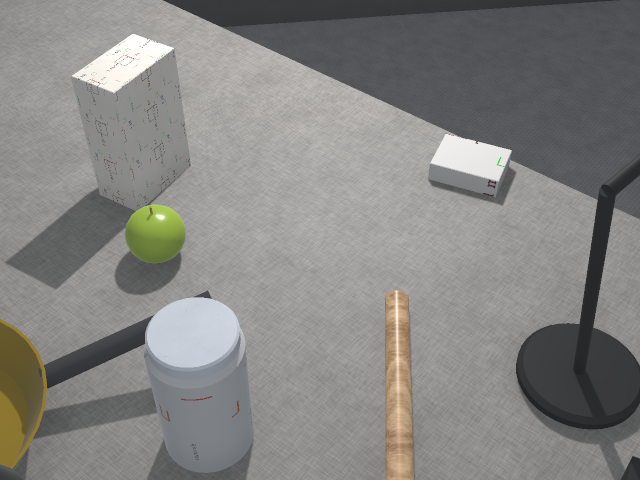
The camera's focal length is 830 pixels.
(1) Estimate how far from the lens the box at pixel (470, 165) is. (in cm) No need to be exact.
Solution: Approx. 101cm.
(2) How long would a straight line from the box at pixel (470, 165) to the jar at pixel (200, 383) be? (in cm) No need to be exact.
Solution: Approx. 50cm.
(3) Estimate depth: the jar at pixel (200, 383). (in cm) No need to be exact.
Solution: Approx. 65cm.
